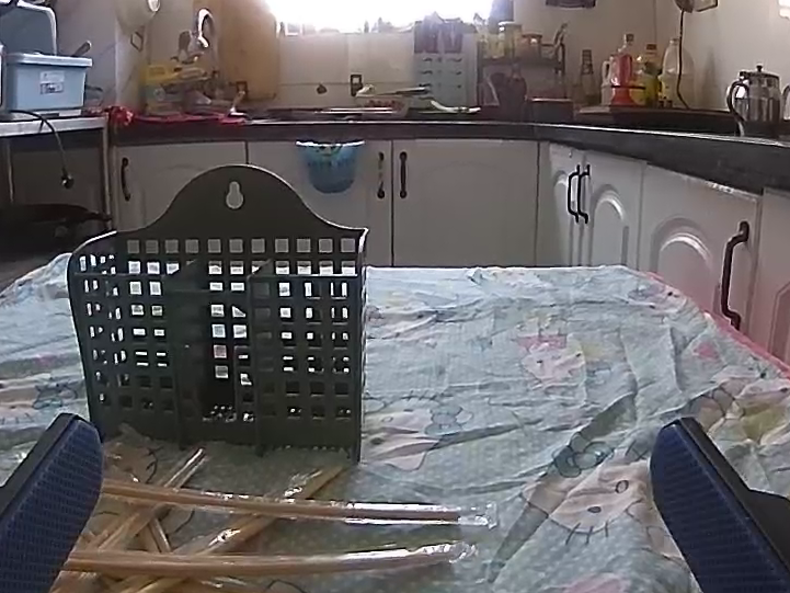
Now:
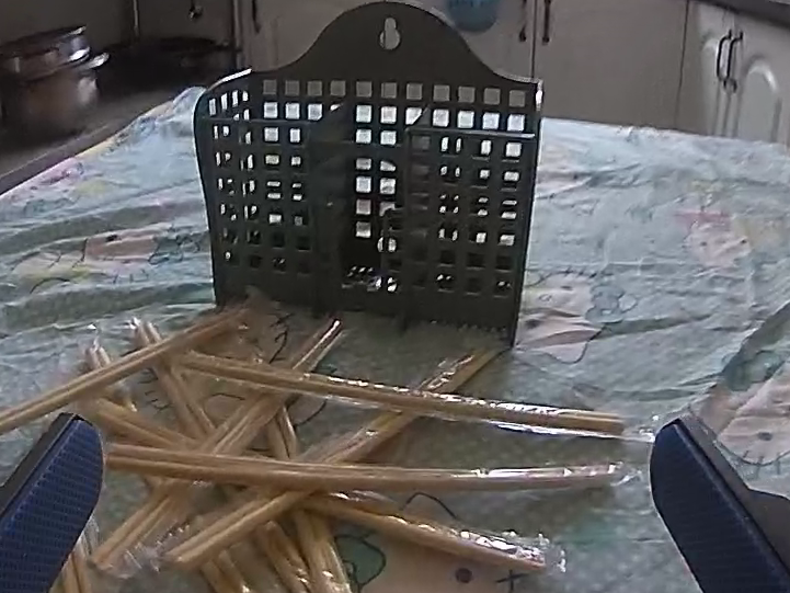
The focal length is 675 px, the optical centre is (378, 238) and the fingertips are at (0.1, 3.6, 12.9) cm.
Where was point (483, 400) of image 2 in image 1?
[333, 502]
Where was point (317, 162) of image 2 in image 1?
[176, 311]
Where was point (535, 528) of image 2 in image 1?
out of view
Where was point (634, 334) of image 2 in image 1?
[470, 442]
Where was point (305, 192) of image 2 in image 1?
[166, 338]
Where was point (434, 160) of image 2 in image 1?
[276, 304]
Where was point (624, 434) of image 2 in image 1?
[460, 521]
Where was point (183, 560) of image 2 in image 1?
out of view
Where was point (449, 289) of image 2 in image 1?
[297, 417]
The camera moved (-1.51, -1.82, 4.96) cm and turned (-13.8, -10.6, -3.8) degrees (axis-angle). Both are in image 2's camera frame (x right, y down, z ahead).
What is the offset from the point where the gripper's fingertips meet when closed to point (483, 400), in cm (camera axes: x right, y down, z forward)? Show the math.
Same point in image 1: (333, 502)
Lens distortion: too large to triangulate
Depth ≈ 28.0 cm
Right of the camera ≈ 4.5 cm
Down from the camera ≈ 6.9 cm
Offset = (right, down, depth) − fingertips = (4.5, 6.9, 28.0) − (0.1, 3.6, 12.9) = (4.4, 3.3, 15.1) cm
Would the fingertips close on that exact spot? no
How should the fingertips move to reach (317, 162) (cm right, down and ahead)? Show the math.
Same point in image 1: (176, 311)
Lens distortion: too large to triangulate
Depth ≈ 33.5 cm
Right of the camera = (x − centre x) × depth / focal length = (317 − 378) × 33.5 / 675 = -3.0 cm
Down from the camera = (y − centre y) × depth / focal length = (162 − 238) × 33.5 / 675 = -3.8 cm
Offset = (right, down, depth) − fingertips = (-3.0, -3.8, 33.5) − (0.1, 3.6, 12.9) = (-3.1, -7.4, 20.6) cm
Would the fingertips close on that exact spot? no
